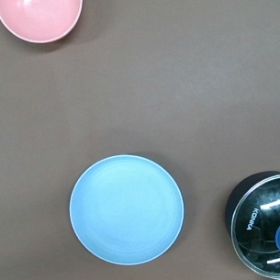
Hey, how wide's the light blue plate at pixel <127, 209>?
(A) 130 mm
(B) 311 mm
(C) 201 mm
(C)

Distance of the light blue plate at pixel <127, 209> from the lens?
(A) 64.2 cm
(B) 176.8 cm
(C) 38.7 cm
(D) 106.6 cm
(A)

